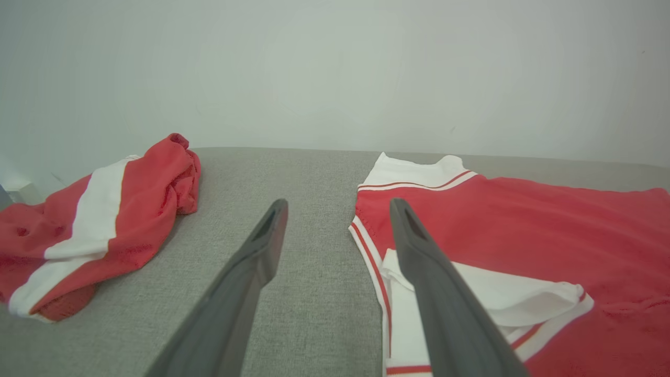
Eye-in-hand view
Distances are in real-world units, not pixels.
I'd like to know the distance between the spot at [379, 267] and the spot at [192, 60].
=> 58 centimeters.
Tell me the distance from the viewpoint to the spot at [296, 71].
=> 53 centimeters.
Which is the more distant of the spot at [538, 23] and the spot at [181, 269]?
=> The spot at [538, 23].
